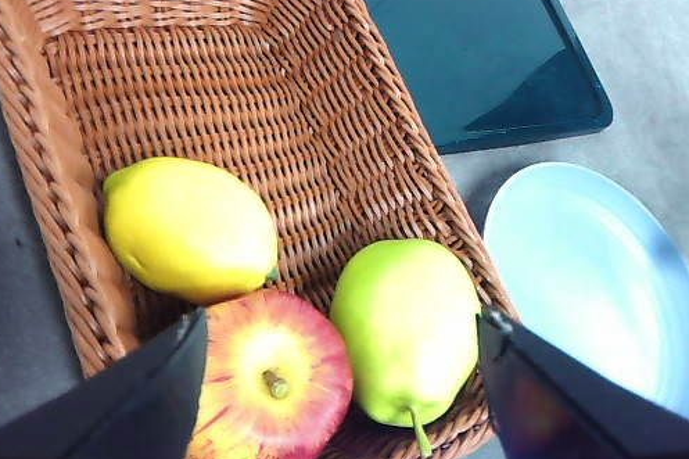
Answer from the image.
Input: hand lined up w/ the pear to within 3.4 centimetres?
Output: no
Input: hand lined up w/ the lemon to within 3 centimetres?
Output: no
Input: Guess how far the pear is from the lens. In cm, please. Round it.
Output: Roughly 26 centimetres from the viewpoint.
